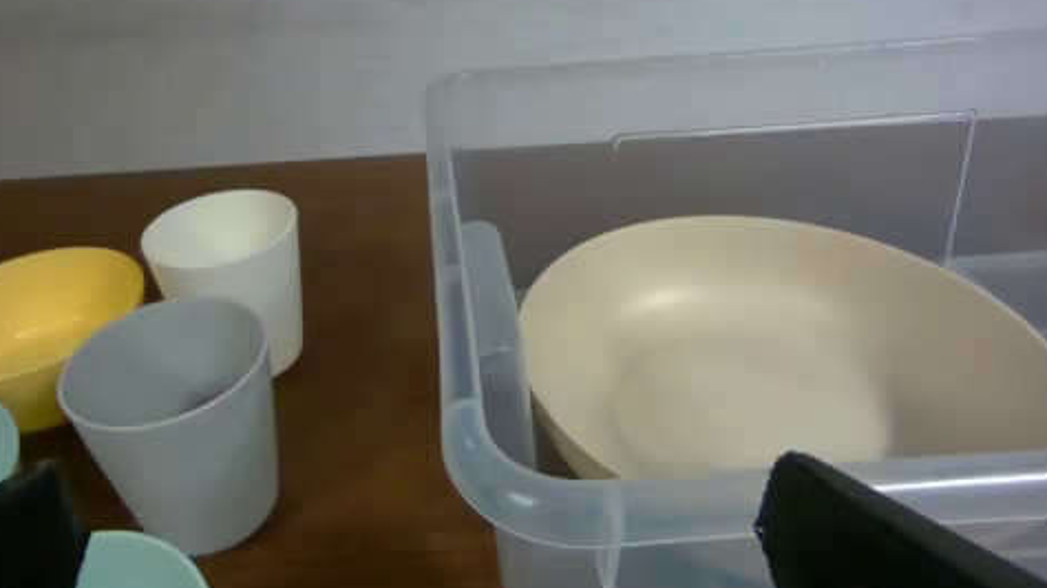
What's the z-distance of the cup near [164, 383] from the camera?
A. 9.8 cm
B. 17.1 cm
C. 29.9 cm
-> C.
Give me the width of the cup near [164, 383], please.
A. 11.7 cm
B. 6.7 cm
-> B.
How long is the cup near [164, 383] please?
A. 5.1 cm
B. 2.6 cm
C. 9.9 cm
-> C.
